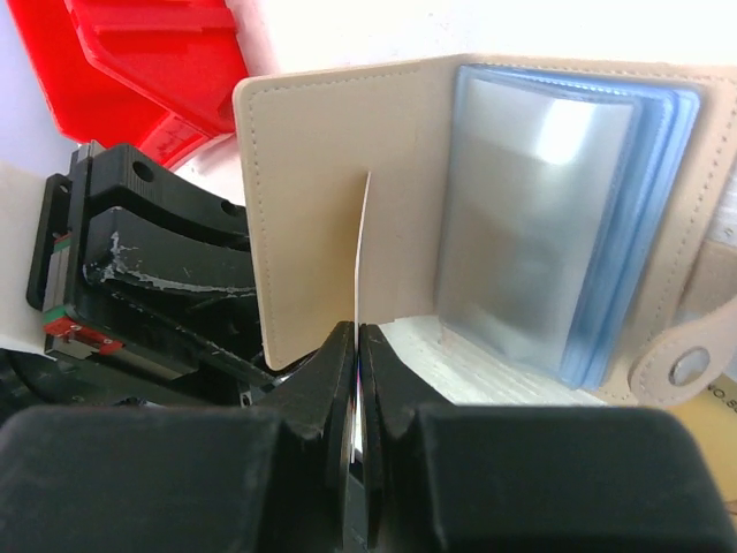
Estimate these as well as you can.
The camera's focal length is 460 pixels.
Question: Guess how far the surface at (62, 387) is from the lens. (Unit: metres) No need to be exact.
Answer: 0.15 metres.

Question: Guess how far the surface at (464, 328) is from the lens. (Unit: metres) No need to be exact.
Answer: 0.19 metres.

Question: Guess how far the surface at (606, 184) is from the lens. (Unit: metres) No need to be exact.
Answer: 0.12 metres.

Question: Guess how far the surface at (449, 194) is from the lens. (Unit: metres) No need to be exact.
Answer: 0.16 metres.

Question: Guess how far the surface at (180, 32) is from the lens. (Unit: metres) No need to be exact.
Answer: 0.22 metres.

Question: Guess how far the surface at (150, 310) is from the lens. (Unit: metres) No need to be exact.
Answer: 0.13 metres.

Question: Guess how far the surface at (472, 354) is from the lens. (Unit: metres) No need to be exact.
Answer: Roughly 0.20 metres.

